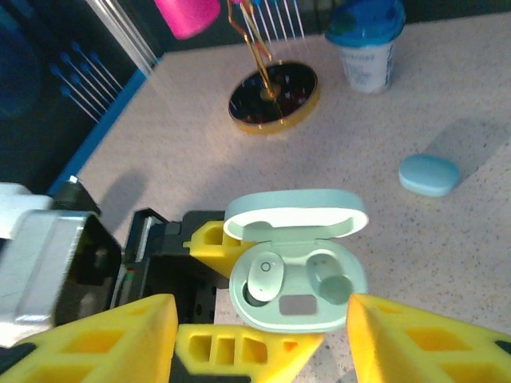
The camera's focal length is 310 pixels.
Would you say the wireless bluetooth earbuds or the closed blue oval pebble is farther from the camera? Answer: closed blue oval pebble
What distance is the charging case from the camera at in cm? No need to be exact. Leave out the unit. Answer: 13
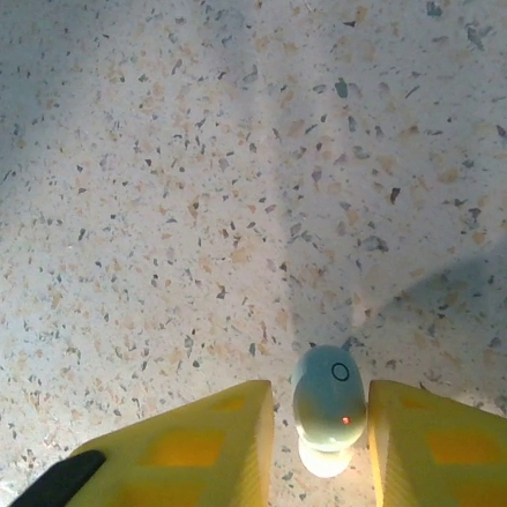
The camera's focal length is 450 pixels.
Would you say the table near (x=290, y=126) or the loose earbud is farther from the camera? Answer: table
